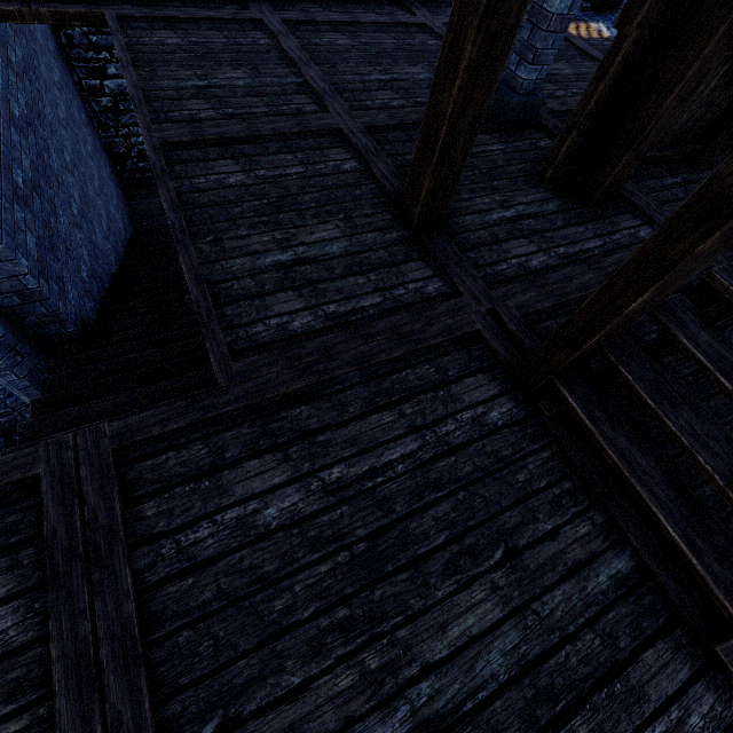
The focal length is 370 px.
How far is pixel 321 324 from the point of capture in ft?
9.20

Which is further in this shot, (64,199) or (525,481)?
(64,199)

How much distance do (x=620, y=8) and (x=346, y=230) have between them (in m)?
10.8

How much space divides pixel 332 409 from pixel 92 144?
471 inches

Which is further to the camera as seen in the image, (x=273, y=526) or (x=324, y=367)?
(x=324, y=367)

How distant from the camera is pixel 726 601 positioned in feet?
6.18

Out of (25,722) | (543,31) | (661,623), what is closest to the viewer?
(25,722)

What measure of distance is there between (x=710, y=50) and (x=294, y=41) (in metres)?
4.91

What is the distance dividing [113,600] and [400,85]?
20.7ft

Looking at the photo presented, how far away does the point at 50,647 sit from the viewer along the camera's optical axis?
1.63m

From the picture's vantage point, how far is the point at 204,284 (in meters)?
2.79

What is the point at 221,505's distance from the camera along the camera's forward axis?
2059 mm

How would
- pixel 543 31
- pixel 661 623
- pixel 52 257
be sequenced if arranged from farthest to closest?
1. pixel 52 257
2. pixel 543 31
3. pixel 661 623

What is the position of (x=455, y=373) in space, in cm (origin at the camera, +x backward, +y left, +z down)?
(-276, -67, 6)

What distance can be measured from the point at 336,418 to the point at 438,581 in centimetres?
111

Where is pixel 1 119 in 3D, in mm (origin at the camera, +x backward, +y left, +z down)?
(-4258, 4238, -2867)

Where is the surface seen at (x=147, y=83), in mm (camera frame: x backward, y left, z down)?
(-4168, 2494, -3224)

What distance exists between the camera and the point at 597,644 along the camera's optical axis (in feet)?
6.52

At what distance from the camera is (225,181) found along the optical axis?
3492mm

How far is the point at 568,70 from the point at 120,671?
9351 millimetres

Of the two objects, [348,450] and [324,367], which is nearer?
[348,450]

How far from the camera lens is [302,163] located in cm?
385

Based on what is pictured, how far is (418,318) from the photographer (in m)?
2.94
